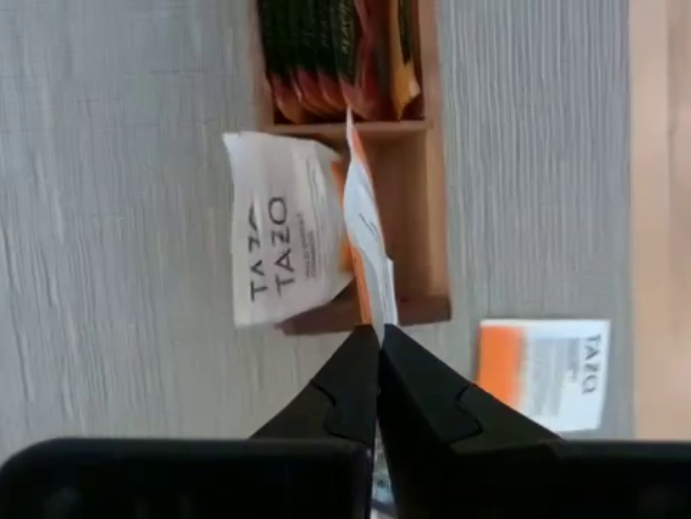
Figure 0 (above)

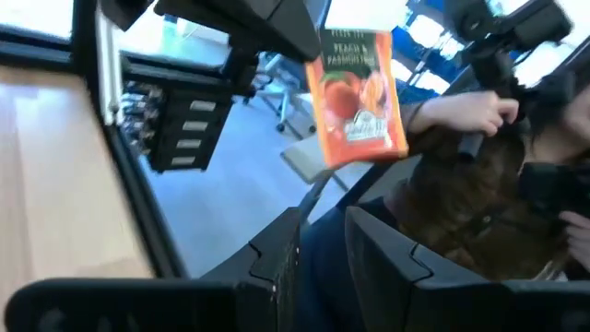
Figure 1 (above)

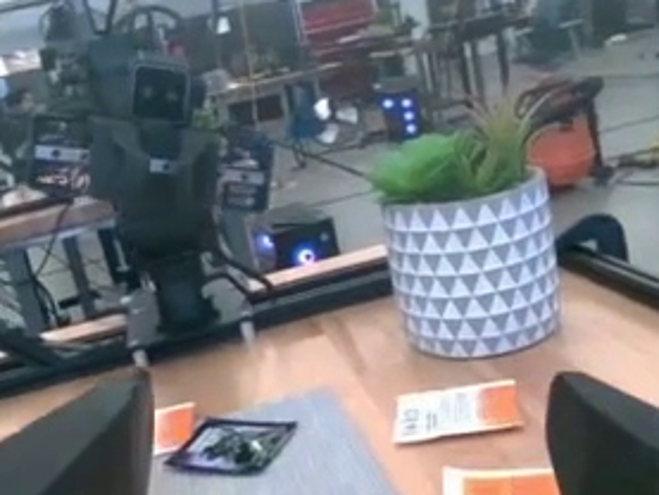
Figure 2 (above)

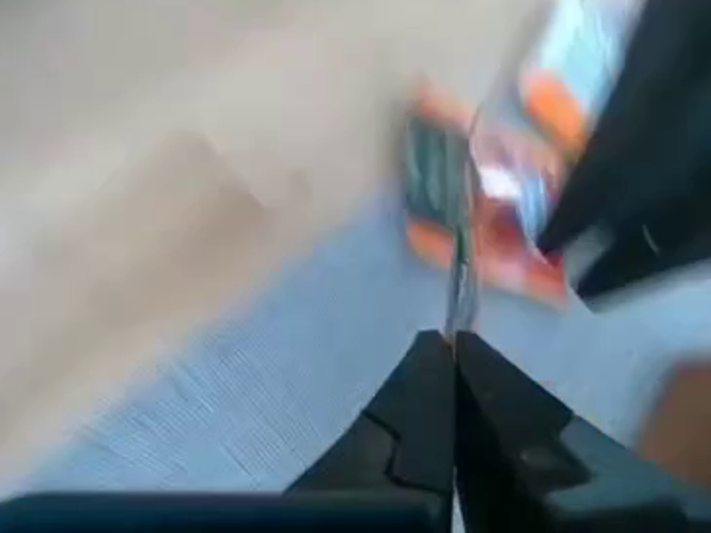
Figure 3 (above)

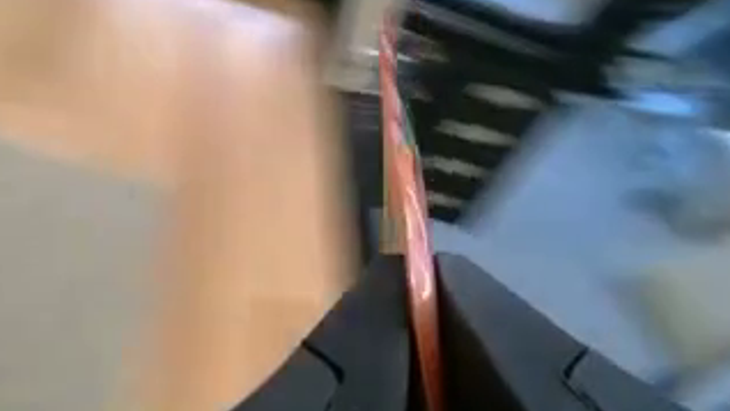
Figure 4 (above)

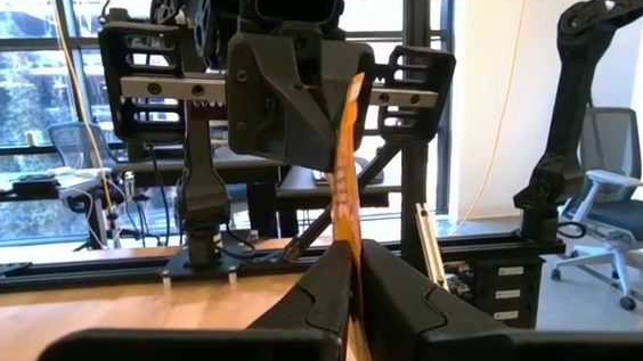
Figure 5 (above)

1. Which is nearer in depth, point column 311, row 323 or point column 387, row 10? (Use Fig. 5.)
Point column 311, row 323.
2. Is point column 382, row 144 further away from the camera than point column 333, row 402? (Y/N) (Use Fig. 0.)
Y.
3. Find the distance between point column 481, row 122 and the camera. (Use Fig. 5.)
2.858 metres.
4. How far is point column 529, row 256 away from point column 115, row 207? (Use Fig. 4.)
1.528 metres.
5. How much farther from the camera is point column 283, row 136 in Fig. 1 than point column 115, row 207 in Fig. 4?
1.869 metres.
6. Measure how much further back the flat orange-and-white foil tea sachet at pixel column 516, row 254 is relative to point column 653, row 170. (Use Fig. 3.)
0.087 metres.
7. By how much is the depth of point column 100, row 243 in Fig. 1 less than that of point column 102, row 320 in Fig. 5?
0.252 metres.
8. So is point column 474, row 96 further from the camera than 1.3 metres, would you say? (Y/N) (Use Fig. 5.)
Y.
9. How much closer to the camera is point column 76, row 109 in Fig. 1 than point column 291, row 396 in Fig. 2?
0.242 metres.
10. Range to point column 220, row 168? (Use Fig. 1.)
1.633 metres.
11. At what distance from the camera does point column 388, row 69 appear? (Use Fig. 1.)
0.181 metres.
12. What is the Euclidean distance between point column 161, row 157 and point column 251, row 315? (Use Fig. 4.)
0.104 metres.
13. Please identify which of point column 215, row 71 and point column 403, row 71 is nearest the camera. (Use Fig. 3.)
Point column 215, row 71.
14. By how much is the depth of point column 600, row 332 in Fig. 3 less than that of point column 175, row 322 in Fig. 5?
0.245 metres.
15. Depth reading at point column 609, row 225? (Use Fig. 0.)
0.282 metres.
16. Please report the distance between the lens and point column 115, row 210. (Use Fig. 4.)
0.355 metres.
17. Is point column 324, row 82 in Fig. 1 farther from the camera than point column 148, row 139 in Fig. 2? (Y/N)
N.
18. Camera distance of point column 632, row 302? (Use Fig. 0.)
0.287 metres.
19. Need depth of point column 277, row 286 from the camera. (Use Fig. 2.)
0.810 metres.
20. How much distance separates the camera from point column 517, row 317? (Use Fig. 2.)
0.590 metres.
